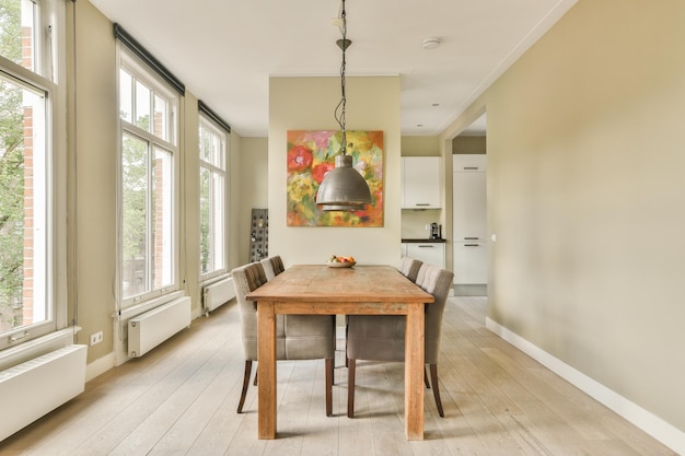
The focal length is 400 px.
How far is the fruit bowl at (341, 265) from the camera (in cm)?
388.9
